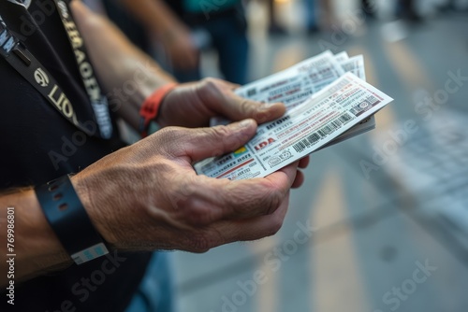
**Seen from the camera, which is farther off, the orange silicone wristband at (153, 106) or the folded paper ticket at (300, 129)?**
orange silicone wristband

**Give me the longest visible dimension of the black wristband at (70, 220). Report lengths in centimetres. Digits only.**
5.6

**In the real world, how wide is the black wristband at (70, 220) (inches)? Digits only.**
0.9

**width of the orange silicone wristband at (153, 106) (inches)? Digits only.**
0.6

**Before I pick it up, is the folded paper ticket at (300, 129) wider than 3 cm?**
Yes.

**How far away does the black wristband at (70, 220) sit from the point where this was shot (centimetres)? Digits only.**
40.5

